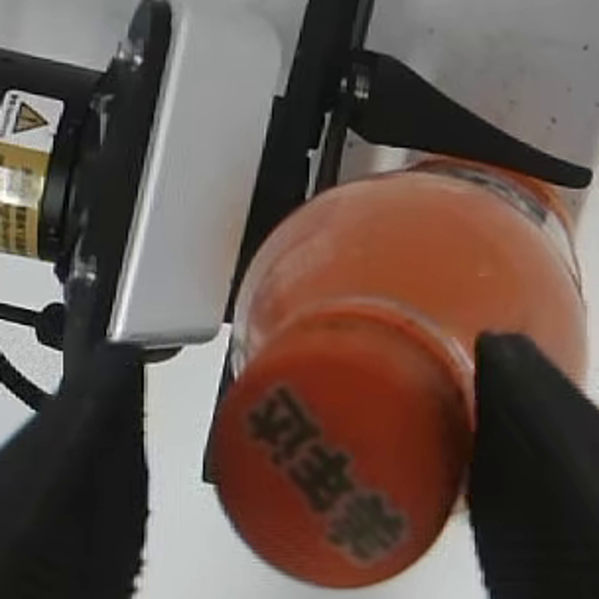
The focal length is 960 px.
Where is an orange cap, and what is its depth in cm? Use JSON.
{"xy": [343, 428], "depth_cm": 10.6}
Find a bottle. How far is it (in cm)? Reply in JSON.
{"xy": [369, 296], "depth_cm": 12.4}
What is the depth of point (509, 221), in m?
0.155
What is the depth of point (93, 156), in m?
0.233
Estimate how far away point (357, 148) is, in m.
0.339
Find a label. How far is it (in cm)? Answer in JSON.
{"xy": [24, 134], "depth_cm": 24.2}
